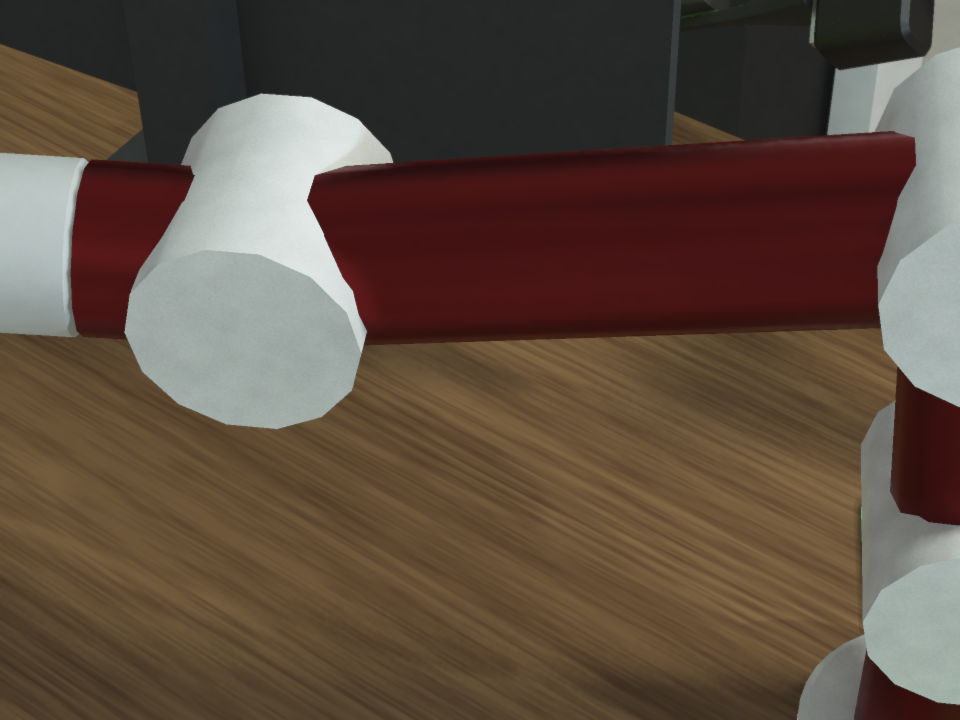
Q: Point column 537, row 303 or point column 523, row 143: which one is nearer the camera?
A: point column 537, row 303
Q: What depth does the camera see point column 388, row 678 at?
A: 37.2 inches
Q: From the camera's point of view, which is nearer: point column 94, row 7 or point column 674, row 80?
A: point column 674, row 80
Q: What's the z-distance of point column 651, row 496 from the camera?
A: 40.5 inches
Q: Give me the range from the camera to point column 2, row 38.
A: 45.9 inches
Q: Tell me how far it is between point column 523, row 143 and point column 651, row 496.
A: 7.5 inches
